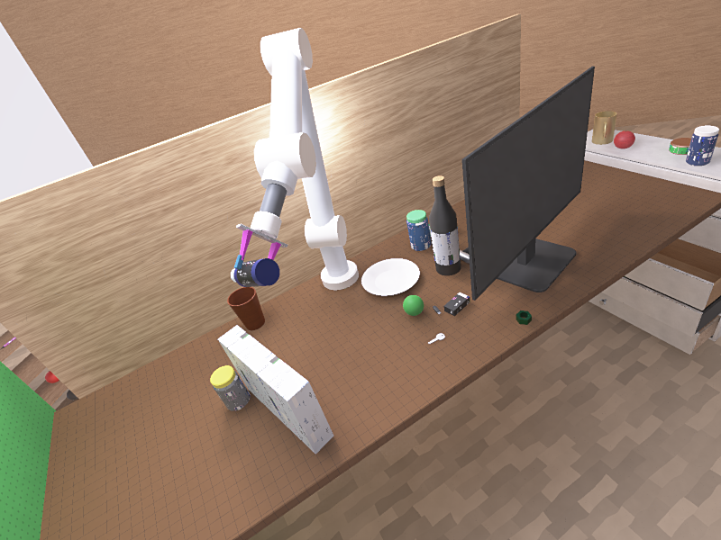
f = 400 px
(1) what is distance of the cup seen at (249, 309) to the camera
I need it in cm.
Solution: Roughly 115 cm
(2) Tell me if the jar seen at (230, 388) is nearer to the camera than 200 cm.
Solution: Yep
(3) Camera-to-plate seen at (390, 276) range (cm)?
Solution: Roughly 127 cm
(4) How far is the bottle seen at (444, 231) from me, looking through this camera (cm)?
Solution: Roughly 112 cm
